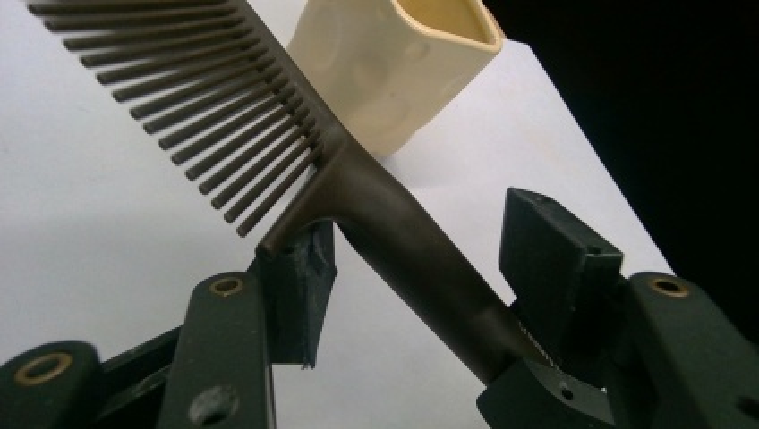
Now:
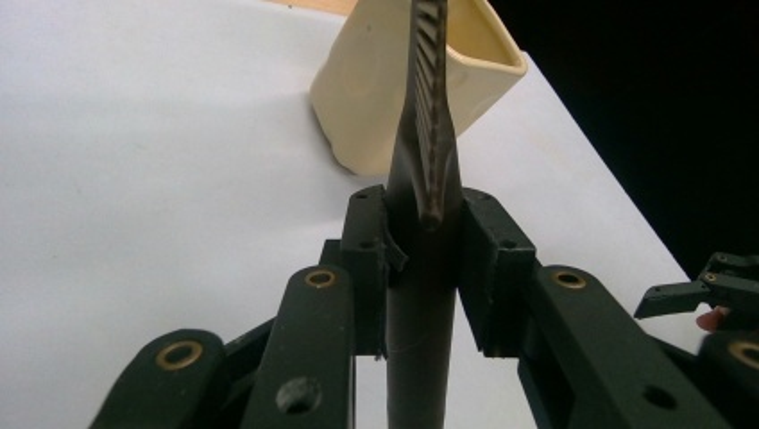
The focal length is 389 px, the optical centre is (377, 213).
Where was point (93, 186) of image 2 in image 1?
[25, 144]
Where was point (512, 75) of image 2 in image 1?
[484, 53]
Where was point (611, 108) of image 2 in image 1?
[620, 110]
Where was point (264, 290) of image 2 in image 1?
[204, 264]
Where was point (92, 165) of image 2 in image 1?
[26, 122]
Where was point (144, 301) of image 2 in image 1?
[67, 266]
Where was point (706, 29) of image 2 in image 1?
[723, 32]
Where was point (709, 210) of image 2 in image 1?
[714, 219]
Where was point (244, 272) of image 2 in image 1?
[184, 244]
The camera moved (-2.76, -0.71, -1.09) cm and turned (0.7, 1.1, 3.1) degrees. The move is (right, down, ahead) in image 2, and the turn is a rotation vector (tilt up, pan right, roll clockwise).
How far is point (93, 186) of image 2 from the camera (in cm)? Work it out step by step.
In image 1: (25, 144)
Lens distortion: small
Without the rotation = (25, 144) rotated by (-0.7, -1.1, -3.1) degrees = (9, 167)
Shift in x = 9 − 93 = -84 px
Pixels from centre = 9 − 377 = -368 px
Depth = (focal length × move right − pixels from centre × move ahead) / shift = (389 × (-2.76) − (-368) × (-1.09)) / (-84) = (-1073.64 − 401.12) / (-84) = -1474.76 / (-84) = 17.6 cm
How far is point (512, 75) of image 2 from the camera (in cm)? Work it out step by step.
In image 1: (484, 53)
Lens distortion: small
Without the rotation = (484, 53) rotated by (-0.7, -1.1, -3.1) degrees = (467, 54)
Shift in x = 467 − 512 = -45 px
Pixels from centre = 467 − 377 = 90 px
Depth = (focal length × move right − pixels from centre × move ahead) / shift = (389 × (-2.76) − 90 × (-1.09)) / (-45) = (-1073.64 − (-98.1)) / (-45) = -975.54 / (-45) = 21.7 cm
